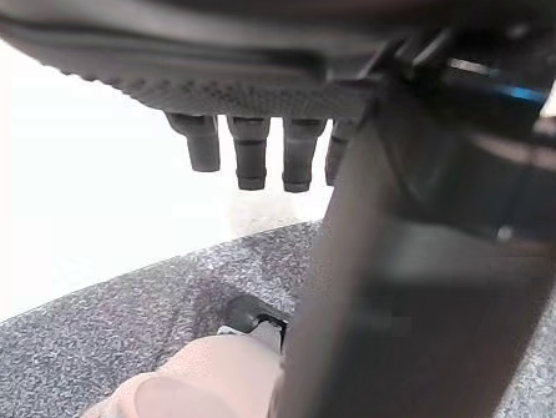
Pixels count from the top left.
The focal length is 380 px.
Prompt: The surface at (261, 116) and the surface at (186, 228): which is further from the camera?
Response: surface at (186, 228)

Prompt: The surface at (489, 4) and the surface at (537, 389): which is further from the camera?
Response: surface at (537, 389)

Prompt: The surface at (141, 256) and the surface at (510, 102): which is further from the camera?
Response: surface at (141, 256)

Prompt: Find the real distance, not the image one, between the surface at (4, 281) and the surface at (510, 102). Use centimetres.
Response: 60.8

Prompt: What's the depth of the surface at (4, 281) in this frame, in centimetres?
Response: 49.9

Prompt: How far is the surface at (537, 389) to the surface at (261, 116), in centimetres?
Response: 64.1

